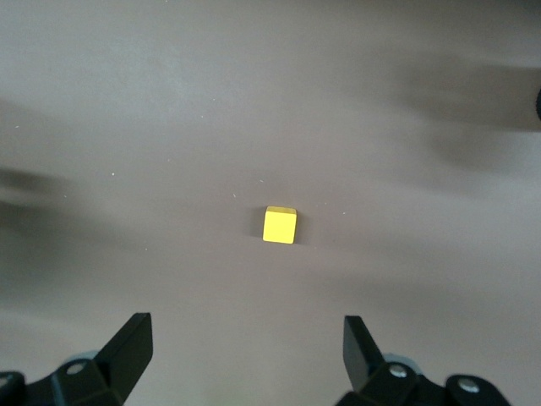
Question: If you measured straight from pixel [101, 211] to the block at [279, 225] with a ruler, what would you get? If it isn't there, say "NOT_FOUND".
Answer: About 12.9 inches.

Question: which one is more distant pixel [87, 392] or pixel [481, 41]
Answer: Pixel [481, 41].

